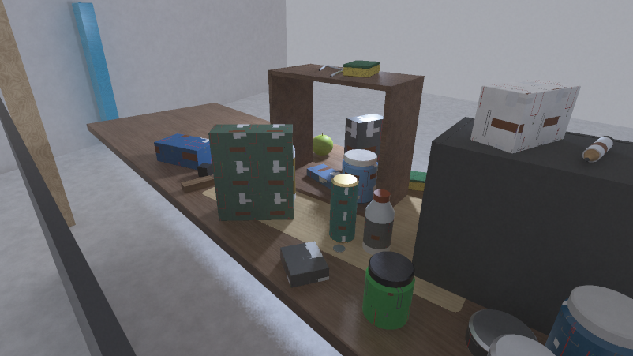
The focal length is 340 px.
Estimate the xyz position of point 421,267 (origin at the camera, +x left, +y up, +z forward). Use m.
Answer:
(-0.182, -0.156, 0.593)

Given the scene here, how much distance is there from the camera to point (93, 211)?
2020 millimetres

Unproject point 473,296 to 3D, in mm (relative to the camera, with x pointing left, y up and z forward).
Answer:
(-252, -190, 551)

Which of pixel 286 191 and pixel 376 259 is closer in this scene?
pixel 376 259

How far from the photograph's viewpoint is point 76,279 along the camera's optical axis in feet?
1.158

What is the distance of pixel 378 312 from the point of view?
490mm

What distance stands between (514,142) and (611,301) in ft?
0.679

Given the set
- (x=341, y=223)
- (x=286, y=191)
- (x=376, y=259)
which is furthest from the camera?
(x=286, y=191)

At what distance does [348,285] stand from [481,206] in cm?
24.9

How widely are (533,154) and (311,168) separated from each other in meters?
0.574

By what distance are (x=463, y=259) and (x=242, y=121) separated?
1.140 m

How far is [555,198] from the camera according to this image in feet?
1.422

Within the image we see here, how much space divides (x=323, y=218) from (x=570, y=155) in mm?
468

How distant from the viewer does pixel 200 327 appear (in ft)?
4.226

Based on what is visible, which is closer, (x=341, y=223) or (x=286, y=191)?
(x=341, y=223)

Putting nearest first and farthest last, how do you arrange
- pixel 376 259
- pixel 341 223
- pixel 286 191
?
pixel 376 259, pixel 341 223, pixel 286 191

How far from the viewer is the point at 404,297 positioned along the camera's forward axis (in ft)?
1.555

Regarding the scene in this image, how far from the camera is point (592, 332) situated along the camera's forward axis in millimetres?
335

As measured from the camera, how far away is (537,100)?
44.7 centimetres

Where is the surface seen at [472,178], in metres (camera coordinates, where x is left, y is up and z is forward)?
(-0.223, 0.000, 0.487)

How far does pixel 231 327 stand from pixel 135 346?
1.098ft

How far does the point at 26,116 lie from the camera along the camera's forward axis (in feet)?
5.181
